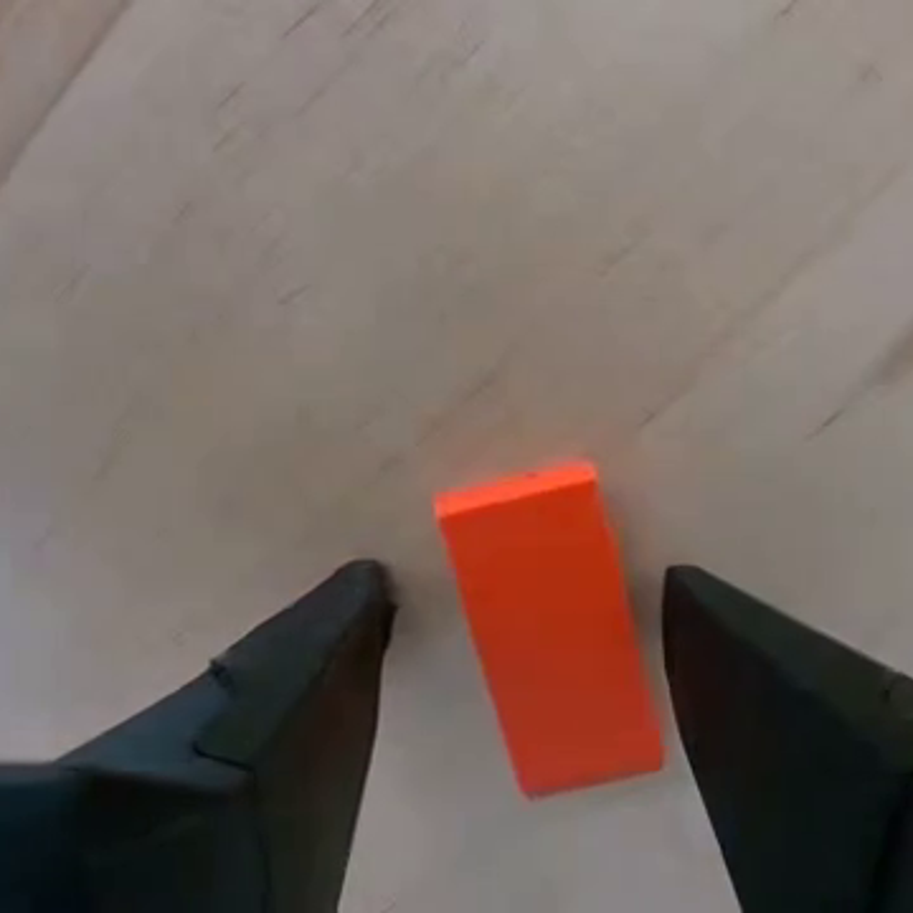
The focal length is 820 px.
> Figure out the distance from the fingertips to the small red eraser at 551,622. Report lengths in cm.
Something like 1.4 centimeters.
